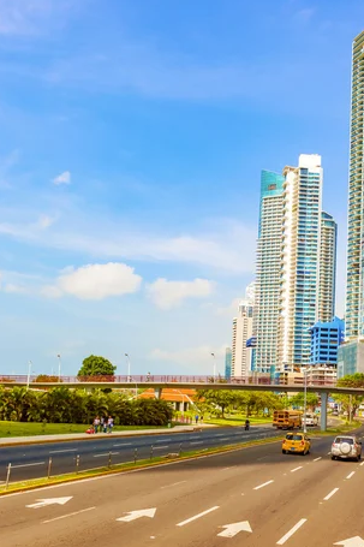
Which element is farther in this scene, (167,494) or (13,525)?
(167,494)

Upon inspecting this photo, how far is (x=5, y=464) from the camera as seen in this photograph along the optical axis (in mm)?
30700

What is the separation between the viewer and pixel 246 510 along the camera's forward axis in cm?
1980

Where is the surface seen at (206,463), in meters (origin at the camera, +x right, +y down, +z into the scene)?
(1.46, 11.60, 34.96)

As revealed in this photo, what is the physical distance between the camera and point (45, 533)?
49.8 ft

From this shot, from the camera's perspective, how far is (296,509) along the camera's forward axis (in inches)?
807

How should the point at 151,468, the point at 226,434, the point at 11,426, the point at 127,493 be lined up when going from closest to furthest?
the point at 127,493
the point at 151,468
the point at 11,426
the point at 226,434

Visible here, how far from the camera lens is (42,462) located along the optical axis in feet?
105

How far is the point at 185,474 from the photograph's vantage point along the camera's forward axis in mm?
29208

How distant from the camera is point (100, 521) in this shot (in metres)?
17.0

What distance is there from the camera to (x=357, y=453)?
41872 mm

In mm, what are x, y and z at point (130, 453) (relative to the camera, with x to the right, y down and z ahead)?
(-3596, 12595, 40149)

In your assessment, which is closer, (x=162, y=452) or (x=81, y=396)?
(x=162, y=452)

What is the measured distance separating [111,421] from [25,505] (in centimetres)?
4402

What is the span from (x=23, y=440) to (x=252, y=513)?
2977cm

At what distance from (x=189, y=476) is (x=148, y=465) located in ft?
13.7

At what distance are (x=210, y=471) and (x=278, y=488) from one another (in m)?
6.02

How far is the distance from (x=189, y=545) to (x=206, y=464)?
20275mm

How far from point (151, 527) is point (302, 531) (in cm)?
443

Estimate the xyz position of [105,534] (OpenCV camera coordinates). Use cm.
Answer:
(-206, 701, 1536)

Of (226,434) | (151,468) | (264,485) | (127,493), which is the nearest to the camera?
(127,493)

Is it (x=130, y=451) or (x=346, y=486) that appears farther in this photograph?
(x=130, y=451)

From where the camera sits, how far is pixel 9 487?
71.5ft
